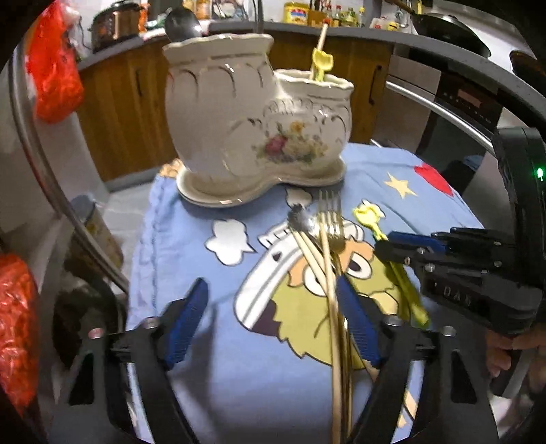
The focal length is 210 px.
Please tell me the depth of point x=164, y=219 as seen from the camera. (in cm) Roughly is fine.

~18 centimeters

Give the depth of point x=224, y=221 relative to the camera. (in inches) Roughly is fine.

~7 inches

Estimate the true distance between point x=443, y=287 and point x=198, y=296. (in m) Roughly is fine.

~0.13 meters

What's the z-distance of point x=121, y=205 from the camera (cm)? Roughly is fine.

~91 centimeters

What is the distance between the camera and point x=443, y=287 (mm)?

~83 millimeters

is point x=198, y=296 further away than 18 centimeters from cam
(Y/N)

N

